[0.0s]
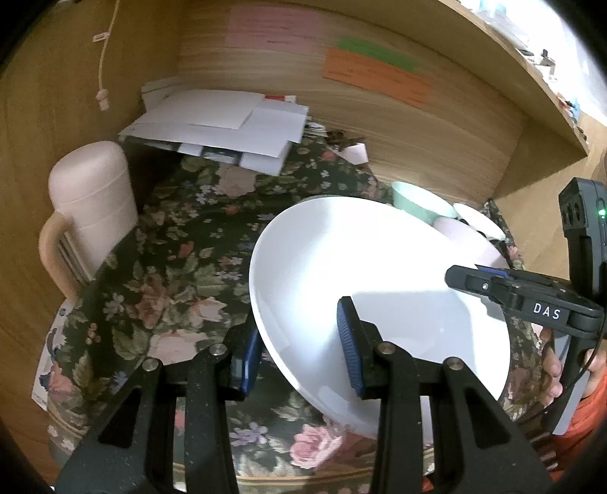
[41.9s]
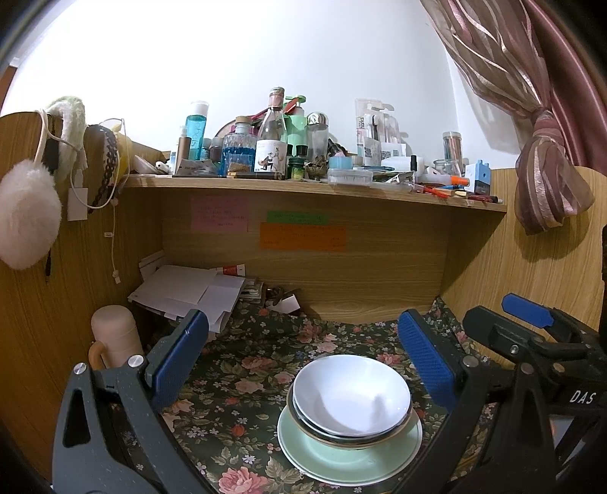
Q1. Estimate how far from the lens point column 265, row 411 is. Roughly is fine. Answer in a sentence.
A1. The range from the camera to point column 265, row 411 is 28 cm.

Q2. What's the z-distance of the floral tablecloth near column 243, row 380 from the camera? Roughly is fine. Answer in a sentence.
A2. The camera sees the floral tablecloth near column 243, row 380 at a depth of 36 cm.

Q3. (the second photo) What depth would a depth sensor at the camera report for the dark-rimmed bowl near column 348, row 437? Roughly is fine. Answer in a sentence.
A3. The range from the camera to the dark-rimmed bowl near column 348, row 437 is 17 cm.

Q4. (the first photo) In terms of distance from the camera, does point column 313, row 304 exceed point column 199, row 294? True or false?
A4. False

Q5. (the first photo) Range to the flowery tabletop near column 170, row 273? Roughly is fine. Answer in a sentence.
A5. The flowery tabletop near column 170, row 273 appears at a camera distance of 22 cm.

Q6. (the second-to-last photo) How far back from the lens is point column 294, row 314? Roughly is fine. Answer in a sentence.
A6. Measured from the camera, point column 294, row 314 is 12 cm away.

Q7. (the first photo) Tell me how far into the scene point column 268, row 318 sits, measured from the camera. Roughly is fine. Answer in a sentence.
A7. Seen from the camera, point column 268, row 318 lies at a depth of 10 cm.

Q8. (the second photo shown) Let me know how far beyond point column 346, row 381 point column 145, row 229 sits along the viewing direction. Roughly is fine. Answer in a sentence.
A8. Point column 145, row 229 is farther from the camera than point column 346, row 381 by 15 cm.

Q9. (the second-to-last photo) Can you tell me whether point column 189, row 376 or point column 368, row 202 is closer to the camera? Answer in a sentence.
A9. From the camera's viewpoint, the closer of point column 189, row 376 and point column 368, row 202 is point column 189, row 376.

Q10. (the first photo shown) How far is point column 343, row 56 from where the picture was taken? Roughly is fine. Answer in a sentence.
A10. The depth of point column 343, row 56 is 30 cm.

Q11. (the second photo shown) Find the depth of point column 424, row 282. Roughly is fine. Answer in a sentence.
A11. Point column 424, row 282 appears at a camera distance of 60 cm.

